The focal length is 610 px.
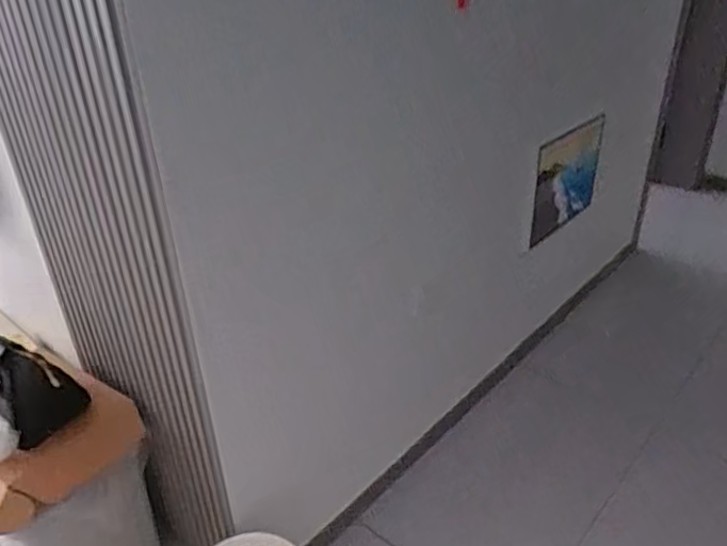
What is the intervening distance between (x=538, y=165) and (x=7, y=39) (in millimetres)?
1229

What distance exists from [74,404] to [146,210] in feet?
1.324

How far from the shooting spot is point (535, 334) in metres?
2.001

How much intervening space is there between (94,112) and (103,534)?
0.981m

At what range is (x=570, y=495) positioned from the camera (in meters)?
1.692

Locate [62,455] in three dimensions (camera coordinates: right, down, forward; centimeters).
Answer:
(-55.9, 34.0, 113.0)

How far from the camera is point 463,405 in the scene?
183.0 centimetres

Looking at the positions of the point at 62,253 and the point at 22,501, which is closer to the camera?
the point at 22,501

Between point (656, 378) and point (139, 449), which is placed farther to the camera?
point (656, 378)

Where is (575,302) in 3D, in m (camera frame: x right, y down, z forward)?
(0.786, 0.109, 2.261)

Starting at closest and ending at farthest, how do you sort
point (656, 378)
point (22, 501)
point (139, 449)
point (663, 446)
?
point (22, 501) < point (139, 449) < point (663, 446) < point (656, 378)

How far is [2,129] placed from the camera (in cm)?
135.6

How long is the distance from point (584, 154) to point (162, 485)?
144.0 cm

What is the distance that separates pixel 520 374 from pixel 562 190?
2.360 feet

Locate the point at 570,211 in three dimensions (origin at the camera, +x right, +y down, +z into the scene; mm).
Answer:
(634, -187, 1861)

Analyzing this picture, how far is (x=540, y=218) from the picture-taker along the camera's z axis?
1.703m

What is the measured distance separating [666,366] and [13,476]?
77.54 inches

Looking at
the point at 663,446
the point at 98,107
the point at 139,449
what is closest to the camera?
the point at 98,107

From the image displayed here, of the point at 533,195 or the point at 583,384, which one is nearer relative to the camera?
the point at 533,195

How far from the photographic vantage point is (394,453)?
155.1cm

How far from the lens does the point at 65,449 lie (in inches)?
44.39

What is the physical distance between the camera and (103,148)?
3.779 ft

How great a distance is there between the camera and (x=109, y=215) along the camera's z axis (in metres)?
1.370
